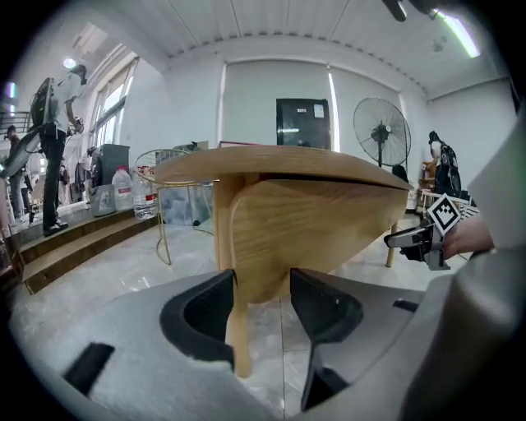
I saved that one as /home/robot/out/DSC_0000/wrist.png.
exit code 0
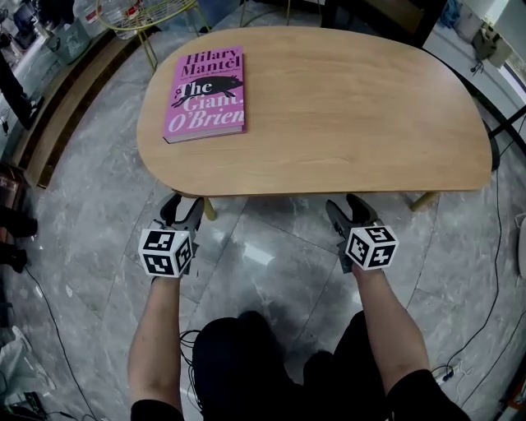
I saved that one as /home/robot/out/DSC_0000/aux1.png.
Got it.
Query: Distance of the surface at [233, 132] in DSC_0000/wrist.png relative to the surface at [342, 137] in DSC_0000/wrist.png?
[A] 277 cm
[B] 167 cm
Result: [B]
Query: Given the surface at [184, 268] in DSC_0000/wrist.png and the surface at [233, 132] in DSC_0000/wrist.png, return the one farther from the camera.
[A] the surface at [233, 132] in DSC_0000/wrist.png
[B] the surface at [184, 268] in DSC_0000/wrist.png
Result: [A]
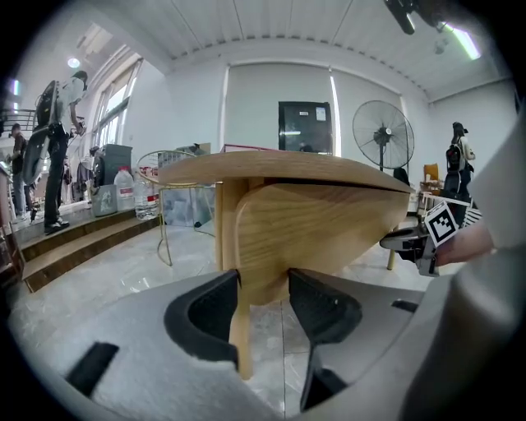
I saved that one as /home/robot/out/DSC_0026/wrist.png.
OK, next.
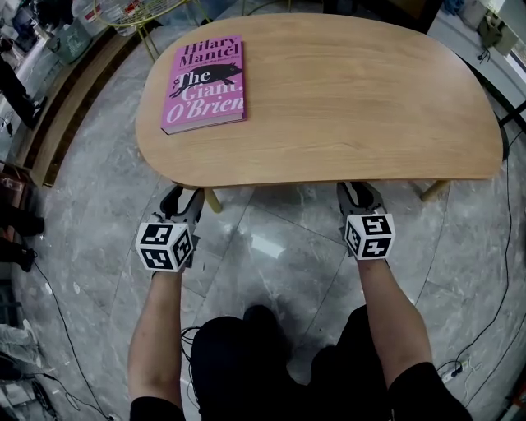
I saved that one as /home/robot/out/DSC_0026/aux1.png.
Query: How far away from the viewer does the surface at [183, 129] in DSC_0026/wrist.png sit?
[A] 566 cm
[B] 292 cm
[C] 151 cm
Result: [C]
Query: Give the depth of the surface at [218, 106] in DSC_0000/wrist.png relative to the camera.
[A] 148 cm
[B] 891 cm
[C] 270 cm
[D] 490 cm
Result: [A]
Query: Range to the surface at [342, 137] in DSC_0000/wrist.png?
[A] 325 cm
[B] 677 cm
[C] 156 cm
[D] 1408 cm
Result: [C]
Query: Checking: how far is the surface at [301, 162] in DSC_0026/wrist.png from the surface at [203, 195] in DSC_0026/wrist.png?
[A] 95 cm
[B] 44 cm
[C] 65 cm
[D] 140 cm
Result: [D]
